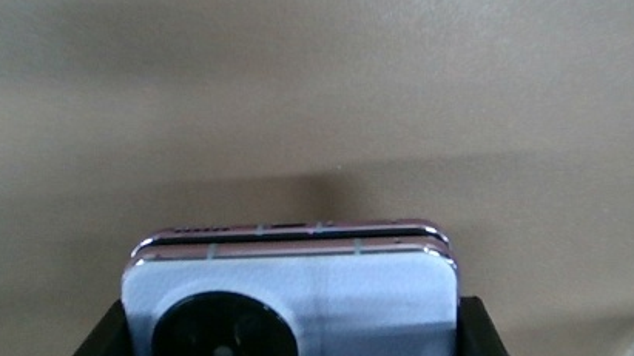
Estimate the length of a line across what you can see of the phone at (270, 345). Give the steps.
Physical span ≈ 7.5 cm
Edge pixels: (134, 345), (454, 345)
Span in pixels = 454 - 134 = 320 px
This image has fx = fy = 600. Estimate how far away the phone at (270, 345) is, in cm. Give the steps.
Distance from the camera = focal length · physical span / span in pixels = 600 · 7.5 / 320 = 14.1 cm
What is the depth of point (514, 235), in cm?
20.6
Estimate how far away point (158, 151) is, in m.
0.19
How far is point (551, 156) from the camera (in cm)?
20.1
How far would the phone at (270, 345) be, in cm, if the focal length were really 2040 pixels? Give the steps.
Distance from the camera = focal length · physical span / span in pixels = 2040 · 7.5 / 320 = 47.8 cm
